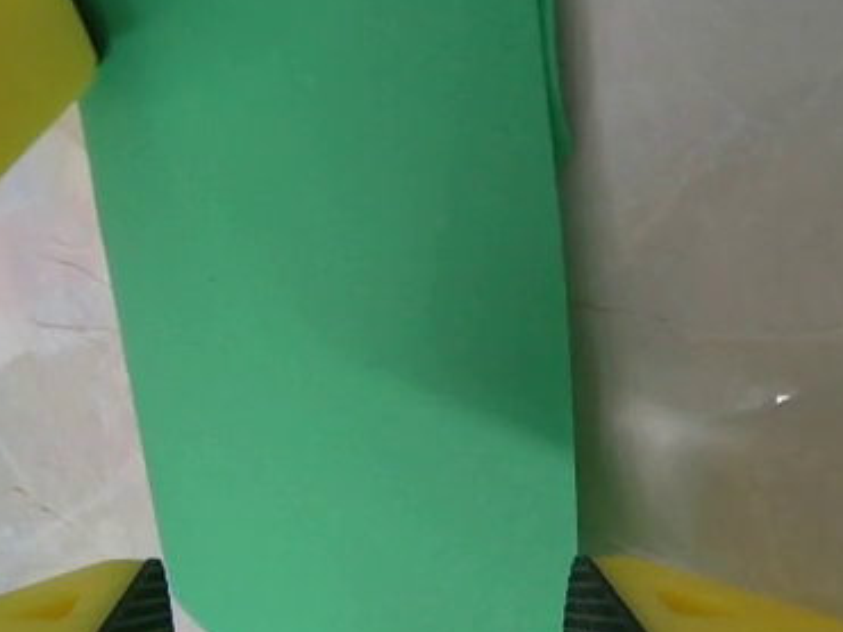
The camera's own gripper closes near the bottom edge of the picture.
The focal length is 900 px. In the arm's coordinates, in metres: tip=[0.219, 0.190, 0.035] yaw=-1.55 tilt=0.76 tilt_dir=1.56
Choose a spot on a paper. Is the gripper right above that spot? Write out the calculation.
Paper: pixel (321, 173)
Where the gripper would land: (509, 487)
Offset right in the image ≈ -0.030 m
Offset up in the image ≈ 0.034 m
Image right, in the arm's axes = (cos(yaw), sin(yaw)) = (cos(-1.55), sin(-1.55)) = (0.021, -1.000)
Image up, in the arm's axes = (-sin(yaw), cos(yaw)) = (1.000, 0.021)
Move = offset right × image right + offset up × image up = -0.030 × (0.021, -1.000) + 0.034 × (1.000, 0.021) = (0.033, 0.031) m
New position = tip + move = (0.219, 0.190) + (0.033, 0.031) = (0.252, 0.221) m
Length of the move = √(0.033² + 0.031²) = 0.045 m
Lined up (within 0.02 m)? 0.045 ≥ 0.02, so no
